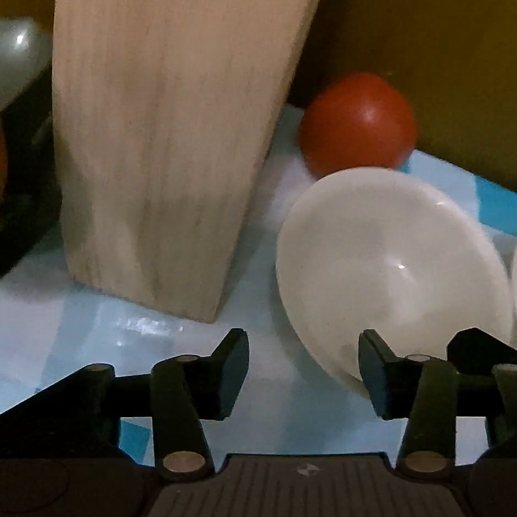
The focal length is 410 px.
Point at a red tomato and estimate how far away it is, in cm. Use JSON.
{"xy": [357, 121], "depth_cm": 20.4}
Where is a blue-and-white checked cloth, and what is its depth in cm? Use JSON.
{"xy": [33, 324], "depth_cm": 15.3}
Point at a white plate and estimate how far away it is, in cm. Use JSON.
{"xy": [391, 258], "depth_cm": 20.4}
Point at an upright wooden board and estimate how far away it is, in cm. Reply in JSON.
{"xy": [177, 93], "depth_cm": 10.2}
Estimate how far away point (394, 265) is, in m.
0.205
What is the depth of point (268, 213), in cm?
21.8
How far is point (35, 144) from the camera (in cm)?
11.2
